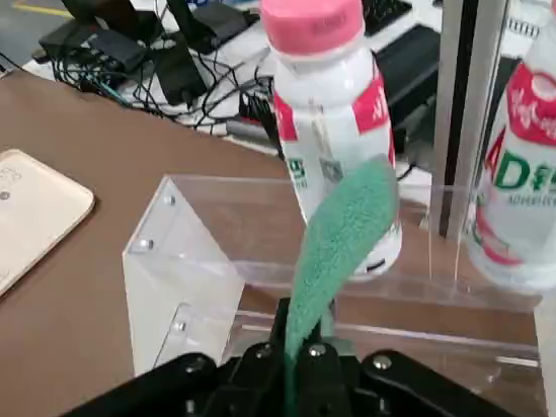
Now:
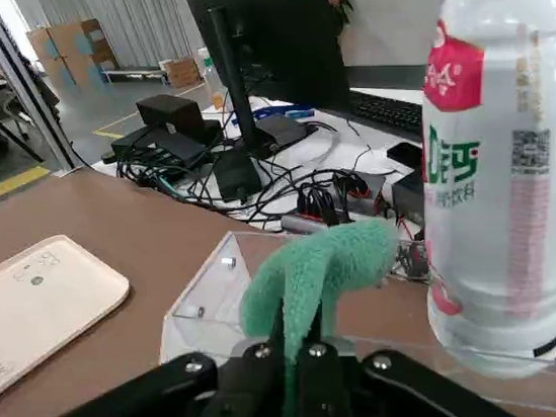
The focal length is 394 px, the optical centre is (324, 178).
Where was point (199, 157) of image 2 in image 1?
[138, 59]
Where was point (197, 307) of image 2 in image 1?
[148, 240]
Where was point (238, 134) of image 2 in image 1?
[176, 27]
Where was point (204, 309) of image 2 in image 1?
[153, 241]
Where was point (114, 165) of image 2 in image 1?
[49, 66]
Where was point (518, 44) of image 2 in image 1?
[311, 111]
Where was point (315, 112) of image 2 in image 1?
out of view
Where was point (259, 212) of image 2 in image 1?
[206, 115]
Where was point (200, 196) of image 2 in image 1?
[145, 101]
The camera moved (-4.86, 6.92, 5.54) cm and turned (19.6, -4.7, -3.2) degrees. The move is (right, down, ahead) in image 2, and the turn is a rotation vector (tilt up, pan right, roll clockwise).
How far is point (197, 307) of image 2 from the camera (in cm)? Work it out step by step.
Match in image 1: (148, 240)
Lens distortion: small
Without the rotation = (148, 240) rotated by (-19.6, 4.7, 3.2) degrees = (161, 377)
Parallax in y = 377 − 307 = 70 px
Pixels from centre = 377 − 178 = 199 px
Depth = (focal length × move down − pixels from centre × move ahead) ÷ parallax = (394 × 6.92 − 199 × 5.54) ÷ 70 = (2726.48 − 1102.46) ÷ 70 = 1624.02 ÷ 70 = 23.2 cm
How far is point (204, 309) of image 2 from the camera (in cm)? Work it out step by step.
Match in image 1: (153, 241)
Lens distortion: small
Without the rotation = (153, 241) rotated by (-19.6, 4.7, 3.2) degrees = (165, 378)
Parallax in y = 378 − 309 = 69 px
Pixels from centre = 378 − 178 = 200 px
Depth = (focal length × move down − pixels from centre × move ahead) ÷ parallax = (394 × 6.92 − 200 × 5.54) ÷ 69 = (2726.48 − 1108) ÷ 69 = 1618.48 ÷ 69 = 23.5 cm
